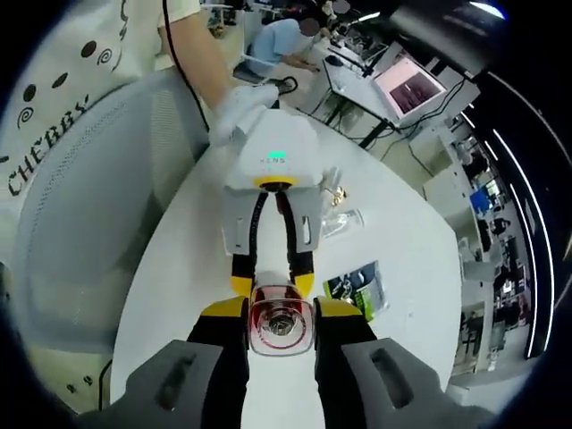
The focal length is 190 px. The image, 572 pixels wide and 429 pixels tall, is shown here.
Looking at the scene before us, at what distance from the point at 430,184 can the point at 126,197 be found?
314.5cm

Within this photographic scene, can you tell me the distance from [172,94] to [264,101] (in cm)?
21.2

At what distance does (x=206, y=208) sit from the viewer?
0.950ft

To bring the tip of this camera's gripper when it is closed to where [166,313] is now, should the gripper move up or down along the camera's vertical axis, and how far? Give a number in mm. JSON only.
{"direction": "down", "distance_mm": 81}

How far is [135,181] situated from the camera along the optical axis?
0.219 meters

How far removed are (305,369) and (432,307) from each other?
19.31 inches

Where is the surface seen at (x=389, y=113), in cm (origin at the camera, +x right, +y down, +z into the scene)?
(36.6, -35.1, 50.7)

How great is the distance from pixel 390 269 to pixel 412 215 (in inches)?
10.60

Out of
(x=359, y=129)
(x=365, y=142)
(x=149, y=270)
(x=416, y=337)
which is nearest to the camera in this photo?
(x=149, y=270)

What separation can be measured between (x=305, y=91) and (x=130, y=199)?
63.55 inches

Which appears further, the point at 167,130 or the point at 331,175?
the point at 331,175

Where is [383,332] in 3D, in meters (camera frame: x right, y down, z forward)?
(0.226, 0.261, 0.319)

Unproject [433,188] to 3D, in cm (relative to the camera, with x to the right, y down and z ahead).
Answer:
(218.2, -38.9, 207.4)

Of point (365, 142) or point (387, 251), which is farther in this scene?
point (365, 142)

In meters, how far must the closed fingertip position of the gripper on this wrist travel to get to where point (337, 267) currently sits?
0.235

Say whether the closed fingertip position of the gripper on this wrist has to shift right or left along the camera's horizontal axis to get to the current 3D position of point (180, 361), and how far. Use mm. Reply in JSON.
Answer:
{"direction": "left", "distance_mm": 46}

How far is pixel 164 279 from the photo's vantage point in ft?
0.722

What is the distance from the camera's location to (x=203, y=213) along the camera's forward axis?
28.4cm

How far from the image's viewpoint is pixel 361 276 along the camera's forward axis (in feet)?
1.151

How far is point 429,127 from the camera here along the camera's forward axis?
7.840ft

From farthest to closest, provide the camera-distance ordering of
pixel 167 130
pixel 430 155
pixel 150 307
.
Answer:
pixel 430 155, pixel 167 130, pixel 150 307

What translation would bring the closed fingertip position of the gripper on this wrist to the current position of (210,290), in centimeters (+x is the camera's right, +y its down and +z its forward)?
(-11.5, 5.2, 11.5)

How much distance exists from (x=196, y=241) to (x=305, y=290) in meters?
0.177

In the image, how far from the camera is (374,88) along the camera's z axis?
0.599 metres

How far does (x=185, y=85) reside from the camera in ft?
0.734

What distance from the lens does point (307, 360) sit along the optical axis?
24.5cm

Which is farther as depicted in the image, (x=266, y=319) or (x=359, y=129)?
(x=359, y=129)
